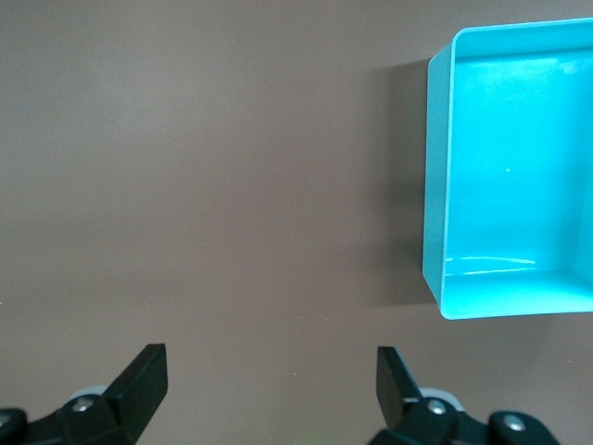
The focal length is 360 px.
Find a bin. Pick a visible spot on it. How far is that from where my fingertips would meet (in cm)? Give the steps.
Where the fingertips would meet: pixel (275, 354), depth ≈ 16.4 cm
Bin: pixel (440, 185), depth ≈ 42.6 cm
Ahead = object depth − fingertip depth = 42.6 − 16.4 = 26.2 cm
Right of the fingertips ≈ 18.0 cm
Down from the fingertips ≈ -10.5 cm
Straight-line distance = √(ahead² + right² + down²) = √(26.2² + 18.0² + (-10.5)²) = 33.5 cm
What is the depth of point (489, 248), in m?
0.51
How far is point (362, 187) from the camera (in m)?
0.49
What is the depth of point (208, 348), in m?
0.57
